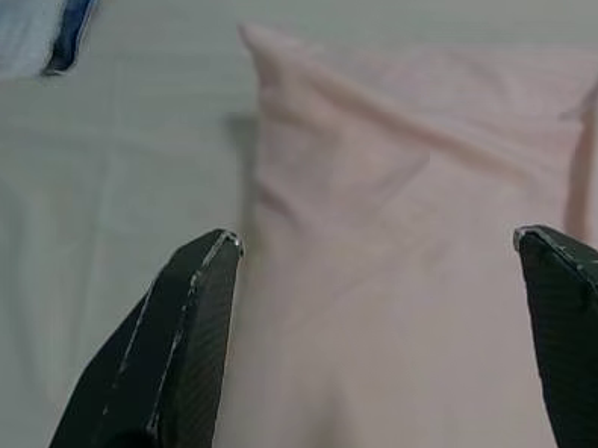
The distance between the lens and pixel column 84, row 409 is 72 millimetres.
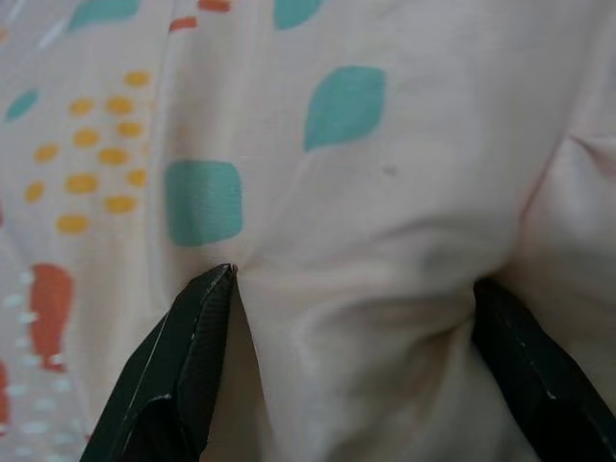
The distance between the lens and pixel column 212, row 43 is 110 millimetres.
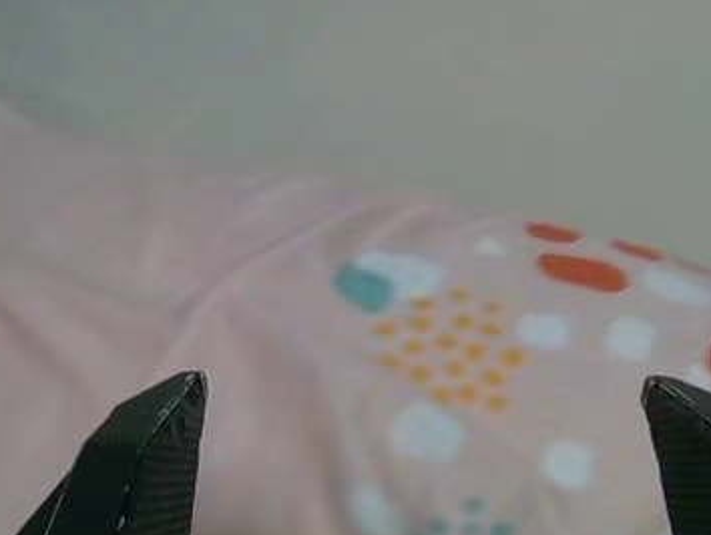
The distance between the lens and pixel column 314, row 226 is 349 millimetres.
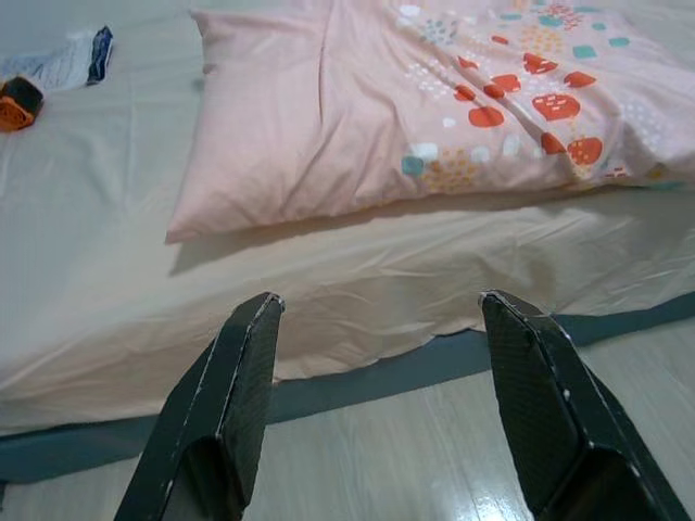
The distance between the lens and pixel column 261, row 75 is 518 millimetres.
